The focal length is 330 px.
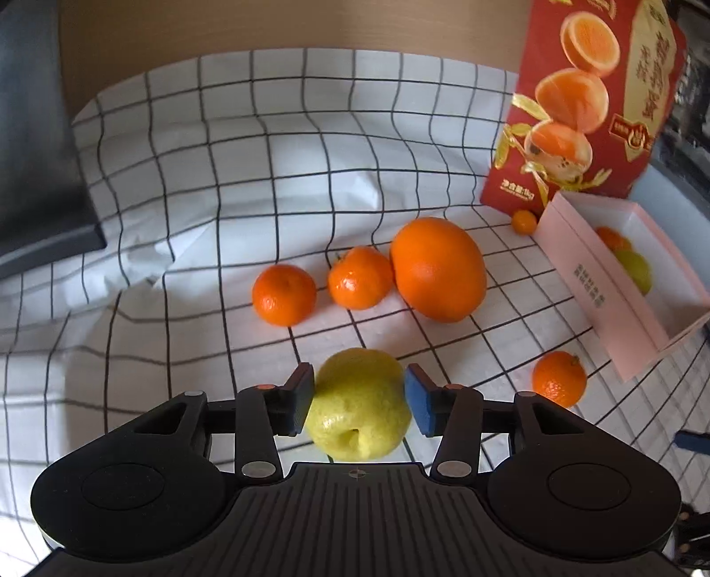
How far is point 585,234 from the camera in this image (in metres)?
0.267

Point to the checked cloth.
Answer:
[221,177]

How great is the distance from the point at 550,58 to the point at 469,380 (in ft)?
1.030

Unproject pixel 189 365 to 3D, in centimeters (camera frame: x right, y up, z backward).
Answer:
(-11.9, -5.2, -21.3)

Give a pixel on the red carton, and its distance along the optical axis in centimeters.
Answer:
[577,111], 25.2 centimeters

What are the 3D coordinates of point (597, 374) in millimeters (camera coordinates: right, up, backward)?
(216, -73, -232)

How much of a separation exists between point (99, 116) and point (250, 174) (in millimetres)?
158

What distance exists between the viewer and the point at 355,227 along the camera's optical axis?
0.284 m

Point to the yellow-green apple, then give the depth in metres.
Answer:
(358,404), 0.121 metres

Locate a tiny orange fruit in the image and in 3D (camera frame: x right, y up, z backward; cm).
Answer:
(524, 221), at (19.0, 8.0, -33.4)

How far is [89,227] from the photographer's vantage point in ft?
0.477

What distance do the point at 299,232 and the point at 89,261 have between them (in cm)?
19.5

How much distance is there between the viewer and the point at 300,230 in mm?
265

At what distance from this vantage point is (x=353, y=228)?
11.20 inches

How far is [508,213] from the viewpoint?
1.214 ft

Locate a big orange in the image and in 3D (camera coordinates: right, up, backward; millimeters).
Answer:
(439, 268), at (56, 16, -216)

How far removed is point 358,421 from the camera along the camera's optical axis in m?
0.121

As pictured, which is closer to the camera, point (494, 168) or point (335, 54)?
point (335, 54)

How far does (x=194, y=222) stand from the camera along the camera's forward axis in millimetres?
245

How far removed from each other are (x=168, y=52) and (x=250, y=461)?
303mm

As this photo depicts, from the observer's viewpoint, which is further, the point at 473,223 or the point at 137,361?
the point at 473,223
